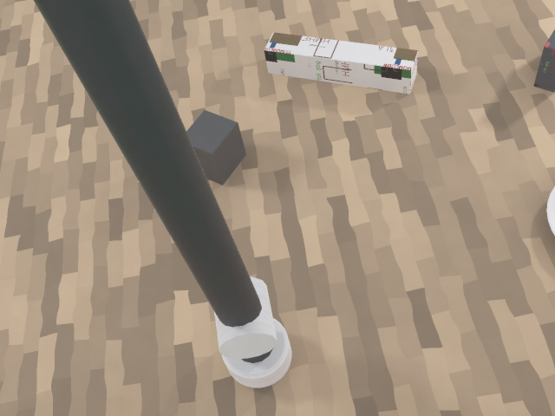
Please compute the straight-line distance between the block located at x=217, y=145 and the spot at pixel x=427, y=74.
Around 31.6 centimetres, point to point.

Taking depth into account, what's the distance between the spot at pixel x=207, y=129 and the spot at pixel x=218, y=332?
I'd say 29.8 centimetres.

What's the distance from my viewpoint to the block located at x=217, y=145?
Maybe 79.1 centimetres.

